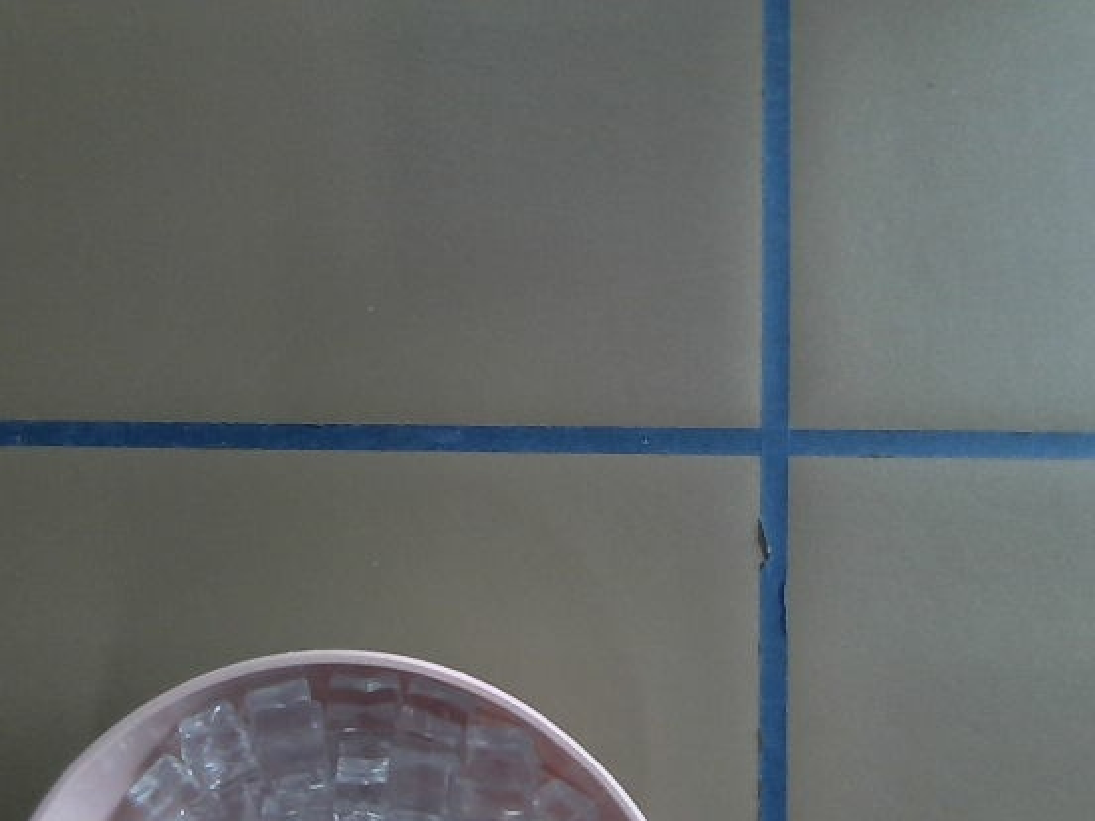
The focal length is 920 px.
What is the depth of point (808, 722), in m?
0.341
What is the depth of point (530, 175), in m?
0.351
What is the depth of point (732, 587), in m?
0.344
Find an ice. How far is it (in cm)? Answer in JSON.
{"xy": [215, 746], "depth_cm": 29.8}
